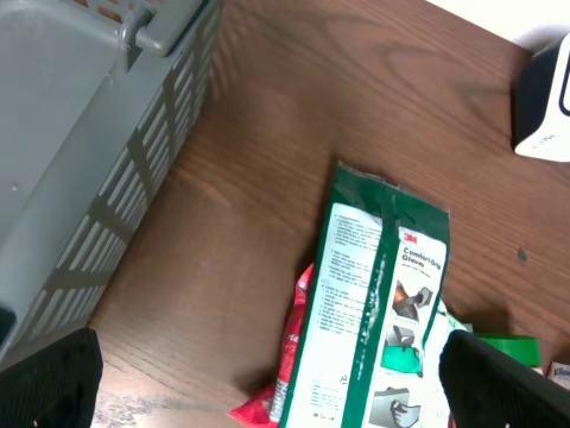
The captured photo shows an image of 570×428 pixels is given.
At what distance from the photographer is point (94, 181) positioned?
0.563 feet

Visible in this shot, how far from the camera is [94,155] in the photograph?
17.3 centimetres

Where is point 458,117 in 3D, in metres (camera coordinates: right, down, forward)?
(0.206, -0.115, 0.466)

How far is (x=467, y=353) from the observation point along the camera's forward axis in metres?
0.085

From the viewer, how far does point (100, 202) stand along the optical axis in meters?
0.184

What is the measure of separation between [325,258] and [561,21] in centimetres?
39.9

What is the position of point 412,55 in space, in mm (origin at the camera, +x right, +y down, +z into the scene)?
(153, -191, 471)

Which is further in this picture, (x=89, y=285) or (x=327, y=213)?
(x=327, y=213)

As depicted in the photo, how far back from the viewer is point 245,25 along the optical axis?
43.5 centimetres

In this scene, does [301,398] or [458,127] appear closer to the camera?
[301,398]

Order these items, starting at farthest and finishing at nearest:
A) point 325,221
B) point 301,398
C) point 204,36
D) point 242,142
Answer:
point 242,142
point 325,221
point 301,398
point 204,36

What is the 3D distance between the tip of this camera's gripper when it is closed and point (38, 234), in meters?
0.125

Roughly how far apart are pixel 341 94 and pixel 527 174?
243mm

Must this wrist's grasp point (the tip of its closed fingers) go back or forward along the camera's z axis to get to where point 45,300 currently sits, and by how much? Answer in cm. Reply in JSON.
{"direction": "forward", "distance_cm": 7.8}

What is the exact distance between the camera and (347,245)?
362mm

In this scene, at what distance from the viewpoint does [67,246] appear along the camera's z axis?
0.166 meters

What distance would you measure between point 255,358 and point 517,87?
1.455 ft

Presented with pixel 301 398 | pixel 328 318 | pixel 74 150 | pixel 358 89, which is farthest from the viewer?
pixel 358 89

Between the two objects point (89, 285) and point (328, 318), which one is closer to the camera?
point (89, 285)

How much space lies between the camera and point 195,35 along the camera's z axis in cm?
20.7

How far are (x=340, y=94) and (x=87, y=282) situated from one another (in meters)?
0.328

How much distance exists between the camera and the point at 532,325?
1.411 ft

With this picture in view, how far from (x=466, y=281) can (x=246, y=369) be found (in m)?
0.252

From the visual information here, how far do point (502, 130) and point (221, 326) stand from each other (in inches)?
15.73

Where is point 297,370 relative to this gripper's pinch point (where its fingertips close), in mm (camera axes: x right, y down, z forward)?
(15, 96, 225)

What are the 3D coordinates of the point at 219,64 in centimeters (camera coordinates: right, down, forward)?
(-7.3, -16.4, 42.0)

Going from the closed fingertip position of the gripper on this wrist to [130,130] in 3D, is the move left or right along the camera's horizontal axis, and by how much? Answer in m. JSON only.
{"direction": "left", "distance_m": 0.068}
